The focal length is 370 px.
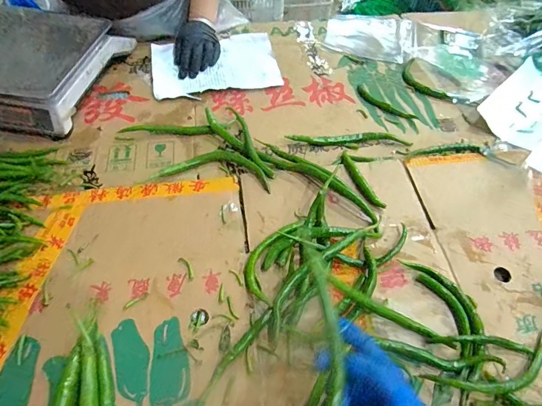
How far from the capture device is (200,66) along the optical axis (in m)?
0.813

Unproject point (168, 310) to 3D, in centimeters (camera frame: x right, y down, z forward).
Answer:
(-13.6, 14.3, 50.1)

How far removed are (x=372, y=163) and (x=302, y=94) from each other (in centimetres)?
23.4

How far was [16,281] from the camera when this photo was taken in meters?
0.518

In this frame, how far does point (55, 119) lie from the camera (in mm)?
654

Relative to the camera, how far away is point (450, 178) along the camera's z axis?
0.643 meters

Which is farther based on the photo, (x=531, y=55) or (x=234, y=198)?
(x=531, y=55)

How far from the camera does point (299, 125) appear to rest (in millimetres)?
741

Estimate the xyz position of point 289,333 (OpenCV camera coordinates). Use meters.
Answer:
(0.025, 0.168, 0.482)

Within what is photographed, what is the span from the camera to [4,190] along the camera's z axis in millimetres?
577

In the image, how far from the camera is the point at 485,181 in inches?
25.16

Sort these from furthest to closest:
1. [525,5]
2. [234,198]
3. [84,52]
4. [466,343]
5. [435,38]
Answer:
1. [525,5]
2. [435,38]
3. [84,52]
4. [234,198]
5. [466,343]

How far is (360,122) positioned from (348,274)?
337 mm

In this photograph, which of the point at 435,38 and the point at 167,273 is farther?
the point at 435,38

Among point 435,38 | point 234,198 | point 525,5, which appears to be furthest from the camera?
point 525,5

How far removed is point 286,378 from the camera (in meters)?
0.455

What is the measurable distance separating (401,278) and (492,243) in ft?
0.540

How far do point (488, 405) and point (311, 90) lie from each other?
0.622 metres

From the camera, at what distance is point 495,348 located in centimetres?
49.0

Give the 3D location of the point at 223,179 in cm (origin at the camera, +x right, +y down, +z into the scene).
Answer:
(-8.1, -3.9, 63.9)

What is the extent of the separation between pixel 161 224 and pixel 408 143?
0.469m

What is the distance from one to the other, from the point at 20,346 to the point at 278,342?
0.320m

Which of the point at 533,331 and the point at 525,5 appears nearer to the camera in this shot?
the point at 533,331
